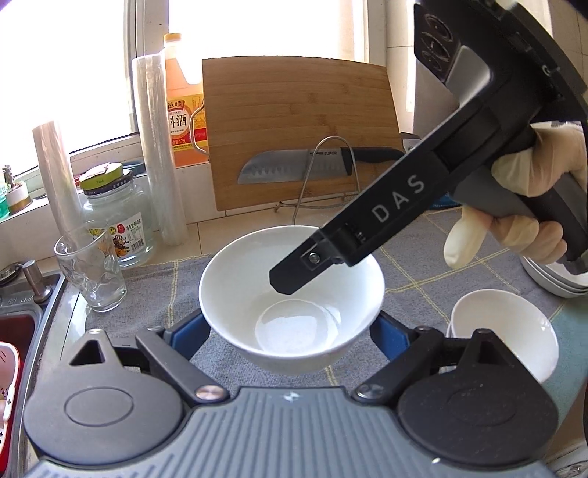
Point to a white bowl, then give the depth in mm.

(297, 328), 166 mm

